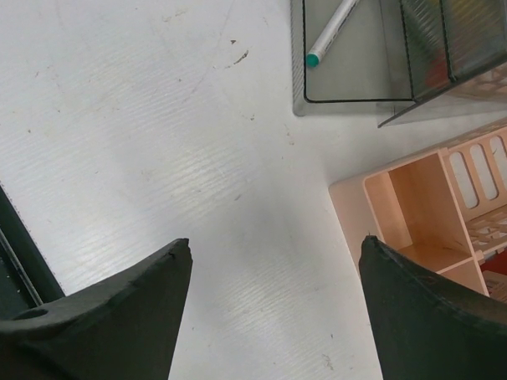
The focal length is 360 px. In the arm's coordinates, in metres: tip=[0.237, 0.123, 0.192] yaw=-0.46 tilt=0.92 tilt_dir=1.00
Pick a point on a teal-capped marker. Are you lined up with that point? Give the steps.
Teal-capped marker: at (315, 54)
Going straight down, the gripper lands at: (250, 230)
Error right in the image ~ 0.057 m
Error up in the image ~ 0.155 m
Image right, in the arm's axes = (cos(yaw), sin(yaw)) = (cos(-0.46), sin(-0.46)) = (0.896, -0.444)
Image up, in the arm's axes = (-sin(yaw), cos(yaw)) = (0.444, 0.896)
Move = error right * image right + error up * image up = 0.057 * (0.896, -0.444) + 0.155 * (0.444, 0.896) = (0.120, 0.114) m
Goal = tip + move = (0.237, 0.123) + (0.120, 0.114) = (0.357, 0.237) m
Length of the move = sqrt(0.120**2 + 0.114**2) = 0.166 m
Lined up (within 0.02 m)? 0.166 >= 0.02, so no
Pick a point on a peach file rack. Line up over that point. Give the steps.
Peach file rack: at (498, 176)
Going straight down, the gripper lands at: (250, 230)
Error right in the image ~ 0.249 m
Error up in the image ~ 0.051 m
Image right, in the arm's axes = (cos(yaw), sin(yaw)) = (cos(-0.46), sin(-0.46)) = (0.896, -0.444)
Image up, in the arm's axes = (-sin(yaw), cos(yaw)) = (0.444, 0.896)
Move = error right * image right + error up * image up = 0.249 * (0.896, -0.444) + 0.051 * (0.444, 0.896) = (0.246, -0.065) m
Goal = tip + move = (0.237, 0.123) + (0.246, -0.065) = (0.483, 0.058) m
Length of the move = sqrt(0.246**2 + (-0.065)**2) = 0.254 m
Lined up before moving (within 0.02 m)? 0.254 >= 0.02, so no
